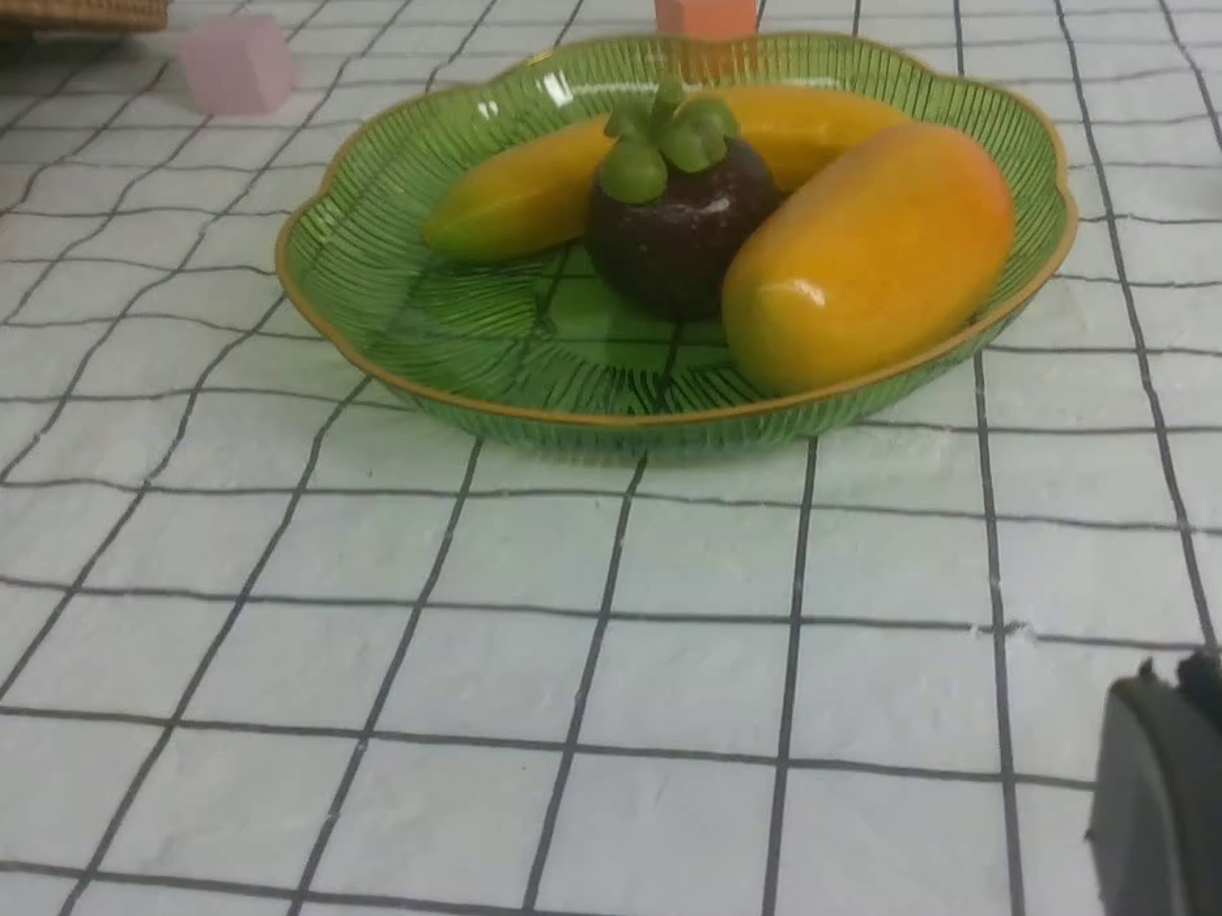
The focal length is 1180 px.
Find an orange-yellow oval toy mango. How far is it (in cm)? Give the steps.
Pixel: (865, 269)
Opposite edges: (810, 182), (923, 351)
Apparent size = √((923 - 810)² + (351 - 182)²) = 203 px
Physical size ≈ 5.8 cm
Distance = focal length · physical size / apparent size = 1180 · 5.8 / 203 = 33.7 cm
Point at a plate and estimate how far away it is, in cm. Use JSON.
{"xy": [506, 344], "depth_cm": 38.7}
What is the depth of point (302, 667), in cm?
29.1
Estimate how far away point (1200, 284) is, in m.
0.389
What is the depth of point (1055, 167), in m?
0.385
